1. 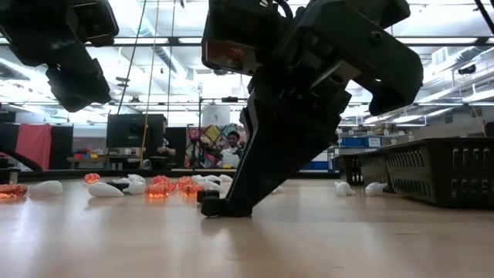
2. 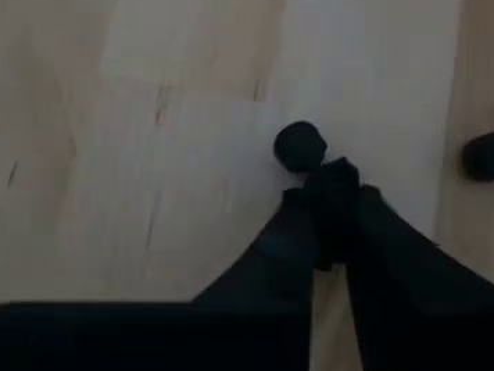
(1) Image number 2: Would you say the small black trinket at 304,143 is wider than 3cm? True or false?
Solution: False.
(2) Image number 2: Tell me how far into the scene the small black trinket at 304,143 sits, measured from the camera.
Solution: 10.0cm.
